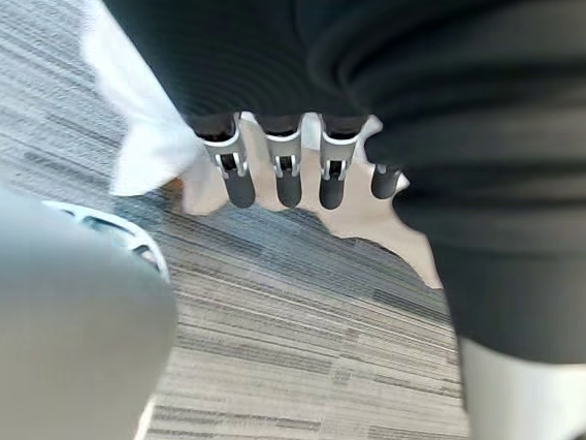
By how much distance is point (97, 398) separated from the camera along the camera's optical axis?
0.152m

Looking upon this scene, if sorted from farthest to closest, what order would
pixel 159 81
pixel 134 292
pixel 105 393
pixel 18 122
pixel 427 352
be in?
pixel 427 352
pixel 18 122
pixel 134 292
pixel 105 393
pixel 159 81

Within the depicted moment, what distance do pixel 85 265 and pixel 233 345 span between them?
1.538 feet

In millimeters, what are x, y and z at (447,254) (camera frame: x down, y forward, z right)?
(7, 63, 32)

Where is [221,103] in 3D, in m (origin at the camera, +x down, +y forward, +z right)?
(-0.032, 0.088, -0.020)

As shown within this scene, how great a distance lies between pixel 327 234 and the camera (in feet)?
2.151

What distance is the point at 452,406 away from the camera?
0.796 meters

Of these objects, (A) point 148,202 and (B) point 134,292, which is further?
(A) point 148,202

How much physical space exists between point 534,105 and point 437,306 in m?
0.843

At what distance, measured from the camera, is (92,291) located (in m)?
0.152

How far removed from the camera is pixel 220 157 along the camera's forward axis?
133mm

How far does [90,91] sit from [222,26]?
547mm

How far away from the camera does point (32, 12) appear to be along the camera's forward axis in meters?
0.467

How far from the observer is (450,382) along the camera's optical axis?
0.795 meters

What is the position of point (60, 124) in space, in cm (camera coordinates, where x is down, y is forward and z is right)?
(-14.2, 47.8, -34.6)

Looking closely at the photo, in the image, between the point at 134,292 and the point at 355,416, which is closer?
the point at 134,292

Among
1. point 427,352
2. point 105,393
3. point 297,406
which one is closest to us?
point 105,393

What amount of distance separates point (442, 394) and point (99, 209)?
0.869 metres

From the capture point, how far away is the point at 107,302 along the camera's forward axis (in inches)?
6.32

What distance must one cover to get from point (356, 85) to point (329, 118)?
5.3cm

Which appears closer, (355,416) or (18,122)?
(18,122)

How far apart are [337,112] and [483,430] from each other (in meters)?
0.084

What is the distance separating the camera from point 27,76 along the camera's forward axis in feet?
1.520
